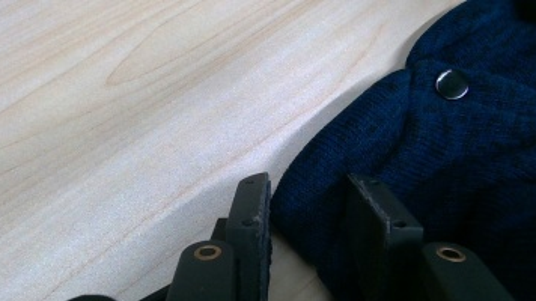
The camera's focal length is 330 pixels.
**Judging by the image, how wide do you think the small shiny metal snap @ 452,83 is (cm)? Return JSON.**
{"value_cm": 1.0}

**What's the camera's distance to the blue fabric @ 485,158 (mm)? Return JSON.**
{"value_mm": 98}

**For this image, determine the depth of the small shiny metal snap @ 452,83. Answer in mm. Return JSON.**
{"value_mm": 107}

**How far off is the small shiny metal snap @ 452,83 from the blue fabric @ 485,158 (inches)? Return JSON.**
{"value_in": 1.1}

